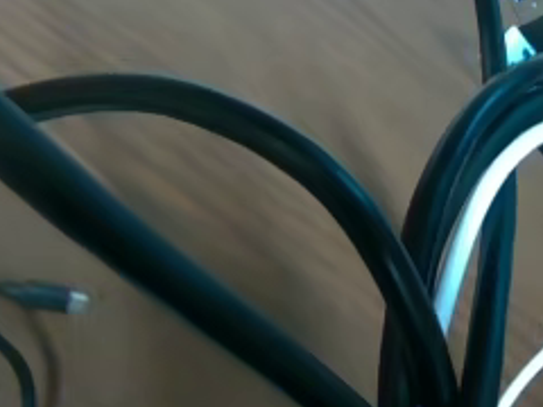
1. Is the point at (10, 64) less than 18cm from the camera? Return a boolean.
False
2. Is the point at (209, 177) farther from the camera than the point at (100, 326)? Return a boolean.
True
3. distance from the point at (209, 177) to the point at (116, 154) in cm? Tell me briefly.
I get 4.5cm.
4. Which one is farther, camera-wise: the point at (16, 371) or the point at (292, 256)? Tell me briefly.
The point at (292, 256) is further.
